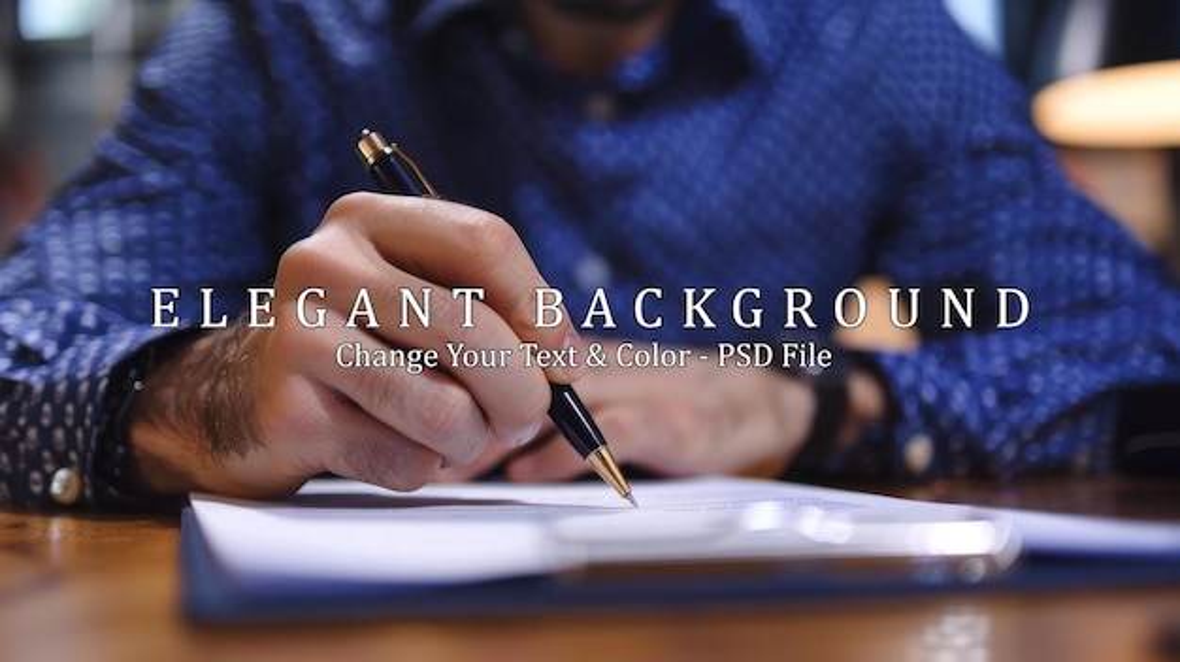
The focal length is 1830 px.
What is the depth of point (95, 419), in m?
0.576
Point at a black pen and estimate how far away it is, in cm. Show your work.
Location: (564, 397)
Opposite edges: (364, 132), (636, 506)
Span in pixels = √((636 - 364)² + (506 - 132)²) = 462 px
Real span ≈ 13.0 cm
Distance = focal length · real span / span in pixels = 1830 · 13.0 / 462 = 51.5 cm
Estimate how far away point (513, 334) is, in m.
0.478
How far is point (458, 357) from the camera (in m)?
0.477
